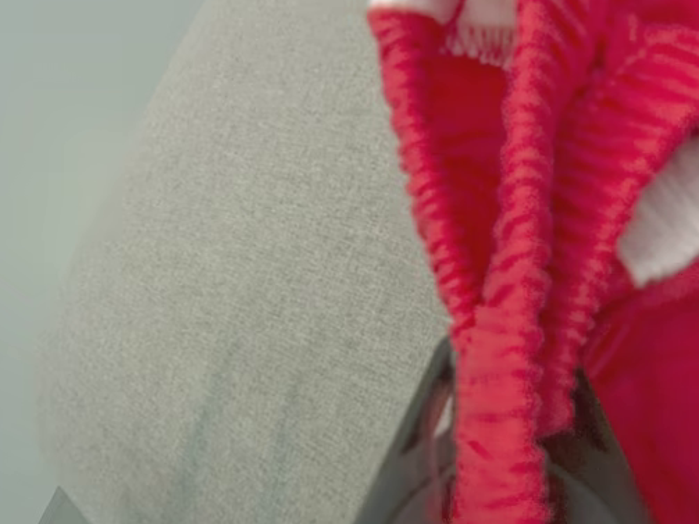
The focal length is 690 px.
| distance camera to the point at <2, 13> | 80.4 centimeters |
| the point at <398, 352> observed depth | 22.4 centimeters |
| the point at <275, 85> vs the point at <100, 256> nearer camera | The point at <275, 85> |
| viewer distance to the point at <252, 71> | 38.4 centimeters |
